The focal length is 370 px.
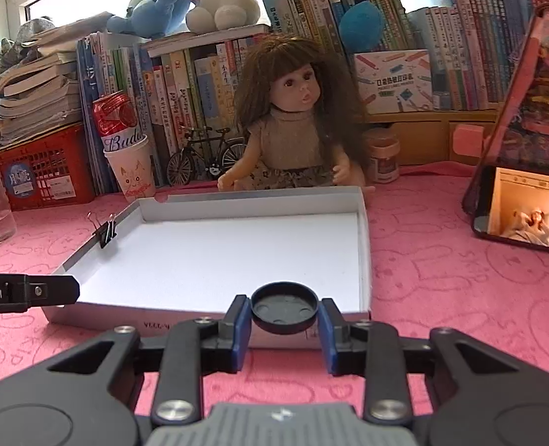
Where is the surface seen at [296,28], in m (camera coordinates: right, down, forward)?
(0.034, -0.319, 0.544)

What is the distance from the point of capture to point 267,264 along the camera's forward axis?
0.36 meters

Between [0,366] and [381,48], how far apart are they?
645mm

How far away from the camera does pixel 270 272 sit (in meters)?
0.35

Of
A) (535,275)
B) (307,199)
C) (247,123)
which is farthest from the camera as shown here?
(247,123)

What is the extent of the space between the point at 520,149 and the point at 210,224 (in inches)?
15.02

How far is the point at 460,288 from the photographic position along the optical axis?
28.4 cm

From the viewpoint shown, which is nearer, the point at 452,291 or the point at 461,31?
the point at 452,291

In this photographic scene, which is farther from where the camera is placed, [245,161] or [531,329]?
[245,161]

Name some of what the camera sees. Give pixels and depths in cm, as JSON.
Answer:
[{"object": "round black lid", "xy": [284, 308], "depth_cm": 16.0}]

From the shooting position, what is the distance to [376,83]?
0.52 m

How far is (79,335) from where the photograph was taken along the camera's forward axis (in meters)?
0.29

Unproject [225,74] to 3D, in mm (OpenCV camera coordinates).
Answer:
(-83, -247, 576)

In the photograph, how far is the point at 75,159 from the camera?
23.73 inches

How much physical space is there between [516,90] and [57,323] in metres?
0.51

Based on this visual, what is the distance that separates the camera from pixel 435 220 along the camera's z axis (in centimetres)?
40.0

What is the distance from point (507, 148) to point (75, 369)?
16.24 inches

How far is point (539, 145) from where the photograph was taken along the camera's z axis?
31.6 centimetres
